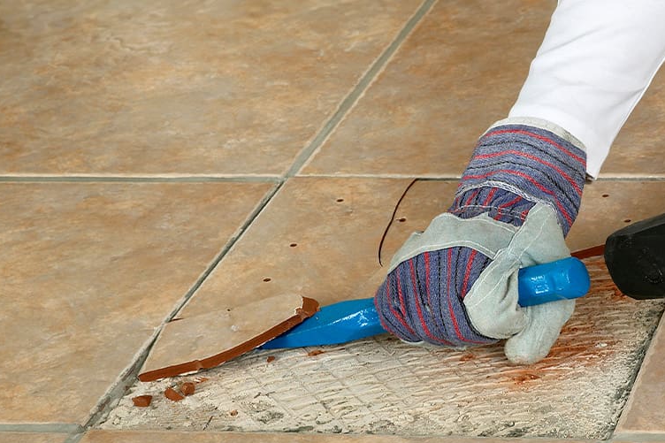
Does pixel (x=500, y=362) or pixel (x=277, y=217) sit farther from the camera?
pixel (x=277, y=217)
I'd like the distance from the camera to pixel (x=485, y=230). I need it in meters.
approx. 1.36 m
For this image, determine the depth of the broken tile piece at (x=222, y=334). I need it in meters.
approx. 1.43 m
camera to pixel (x=626, y=327) distance pls
I need it in meters.
approx. 1.42 m
